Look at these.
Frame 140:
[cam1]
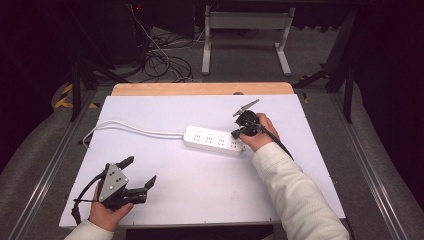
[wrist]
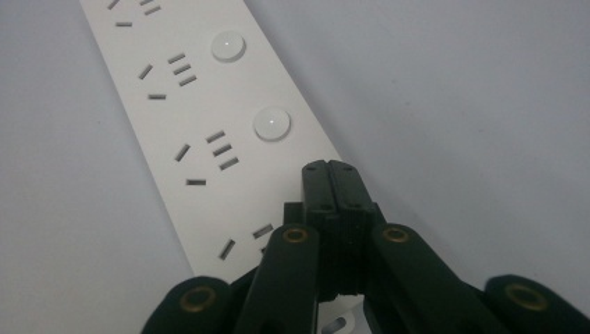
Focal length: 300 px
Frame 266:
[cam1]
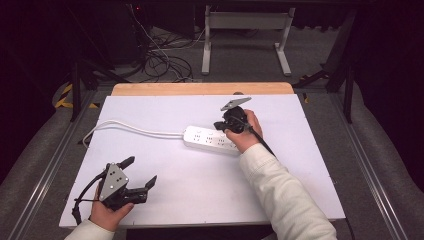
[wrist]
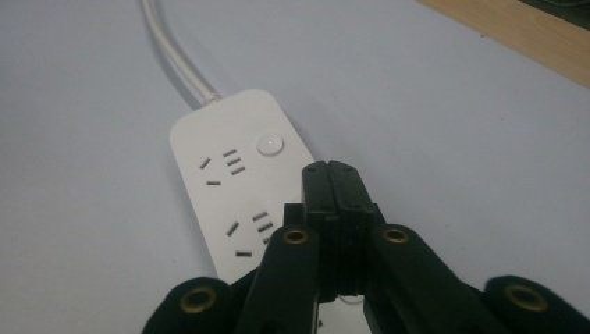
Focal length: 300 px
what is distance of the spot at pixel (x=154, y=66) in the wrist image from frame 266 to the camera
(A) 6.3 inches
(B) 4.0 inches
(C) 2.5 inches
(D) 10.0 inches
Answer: D
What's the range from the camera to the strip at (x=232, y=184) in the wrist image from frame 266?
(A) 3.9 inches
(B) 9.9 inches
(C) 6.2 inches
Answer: C
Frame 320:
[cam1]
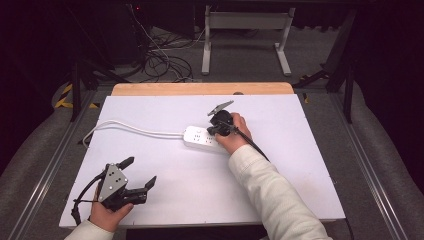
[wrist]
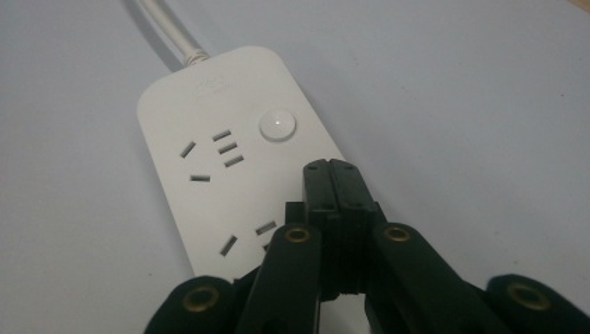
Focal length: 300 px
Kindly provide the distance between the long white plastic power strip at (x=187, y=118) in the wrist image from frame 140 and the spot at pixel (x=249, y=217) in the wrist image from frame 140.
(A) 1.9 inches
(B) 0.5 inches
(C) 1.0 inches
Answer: A
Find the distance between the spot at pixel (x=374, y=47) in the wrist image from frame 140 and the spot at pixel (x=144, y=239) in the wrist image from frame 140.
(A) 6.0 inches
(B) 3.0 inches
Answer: A
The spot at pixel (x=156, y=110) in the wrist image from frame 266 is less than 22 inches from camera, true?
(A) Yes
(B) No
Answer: A
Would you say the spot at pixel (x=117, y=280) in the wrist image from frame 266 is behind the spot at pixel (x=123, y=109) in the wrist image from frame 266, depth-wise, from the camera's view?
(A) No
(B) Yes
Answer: A
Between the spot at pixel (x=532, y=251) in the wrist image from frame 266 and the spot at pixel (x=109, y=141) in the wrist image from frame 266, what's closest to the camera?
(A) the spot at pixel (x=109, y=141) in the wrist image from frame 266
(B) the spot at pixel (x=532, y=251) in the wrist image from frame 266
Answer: B
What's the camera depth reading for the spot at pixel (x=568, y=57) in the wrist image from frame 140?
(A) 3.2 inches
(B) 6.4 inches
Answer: B
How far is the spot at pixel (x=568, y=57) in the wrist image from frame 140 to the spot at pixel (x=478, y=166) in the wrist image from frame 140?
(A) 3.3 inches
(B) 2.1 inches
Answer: A
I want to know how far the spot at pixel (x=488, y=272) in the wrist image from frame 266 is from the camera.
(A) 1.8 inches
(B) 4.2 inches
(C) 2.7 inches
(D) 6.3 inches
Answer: D
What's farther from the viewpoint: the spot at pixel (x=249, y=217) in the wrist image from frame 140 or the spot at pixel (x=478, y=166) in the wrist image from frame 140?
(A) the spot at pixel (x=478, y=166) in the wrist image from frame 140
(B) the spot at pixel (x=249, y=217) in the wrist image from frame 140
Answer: A
